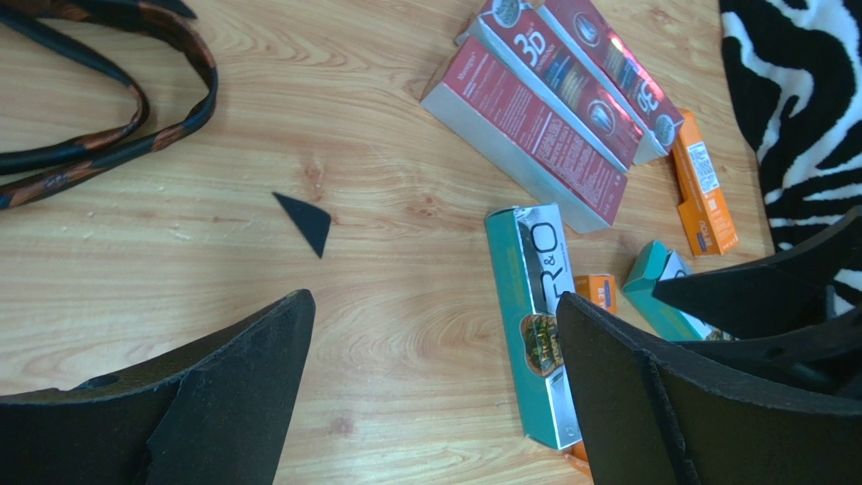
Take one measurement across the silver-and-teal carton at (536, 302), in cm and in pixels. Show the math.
Physical size ≈ 18.7 cm
Edges: (520, 207), (563, 449)
Size in the image = √((563 - 520)² + (449 - 207)²) = 246 px
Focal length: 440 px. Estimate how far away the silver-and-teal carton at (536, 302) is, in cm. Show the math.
Depth = focal length × physical size / size in the image = 440 × 18.7 / 246 = 33.4 cm
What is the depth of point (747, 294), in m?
0.270
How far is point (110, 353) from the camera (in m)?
0.242
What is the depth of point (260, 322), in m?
0.107
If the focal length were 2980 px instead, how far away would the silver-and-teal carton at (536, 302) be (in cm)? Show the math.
Depth = focal length × physical size / size in the image = 2980 × 18.7 / 246 = 226.5 cm
